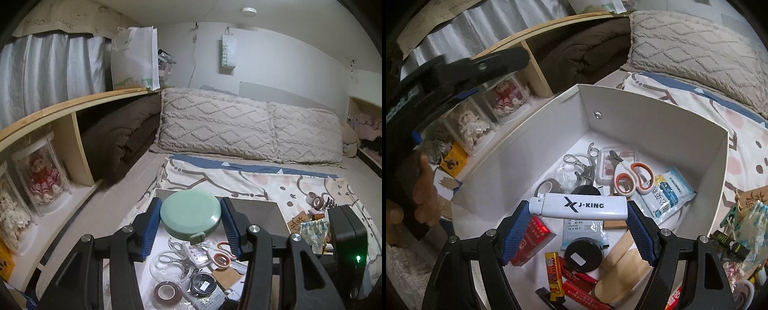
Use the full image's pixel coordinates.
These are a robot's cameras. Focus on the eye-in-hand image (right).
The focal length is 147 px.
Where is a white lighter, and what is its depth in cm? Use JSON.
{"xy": [579, 206], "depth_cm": 9.7}
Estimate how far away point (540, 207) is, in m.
0.098
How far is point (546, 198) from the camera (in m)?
0.103
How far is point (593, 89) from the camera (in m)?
0.216
